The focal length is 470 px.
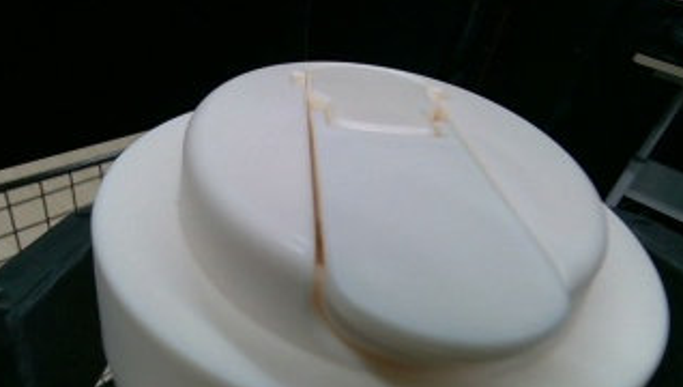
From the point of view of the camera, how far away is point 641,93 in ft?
5.083

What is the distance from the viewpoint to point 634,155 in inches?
64.76

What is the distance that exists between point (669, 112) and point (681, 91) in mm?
72

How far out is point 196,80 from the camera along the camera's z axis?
136.1cm

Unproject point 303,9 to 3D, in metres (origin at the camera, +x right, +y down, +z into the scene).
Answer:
(-0.116, -0.561, 1.405)

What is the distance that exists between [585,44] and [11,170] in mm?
1378

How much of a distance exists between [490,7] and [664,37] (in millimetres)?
509

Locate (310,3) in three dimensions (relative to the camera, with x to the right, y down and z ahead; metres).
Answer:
(-0.096, -0.575, 1.394)

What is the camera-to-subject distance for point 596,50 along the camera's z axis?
51.93 inches

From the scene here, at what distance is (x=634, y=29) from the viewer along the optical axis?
1.404m

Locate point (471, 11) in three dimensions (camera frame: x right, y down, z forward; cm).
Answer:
(38.5, -54.3, 141.4)

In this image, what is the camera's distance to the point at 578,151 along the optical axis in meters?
1.680

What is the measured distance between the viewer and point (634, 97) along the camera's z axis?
5.119 feet

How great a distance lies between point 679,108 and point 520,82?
20.06 inches

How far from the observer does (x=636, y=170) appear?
1.646 metres

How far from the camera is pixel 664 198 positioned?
1.647m

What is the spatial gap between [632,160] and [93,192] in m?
1.721

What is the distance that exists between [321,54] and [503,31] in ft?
1.889
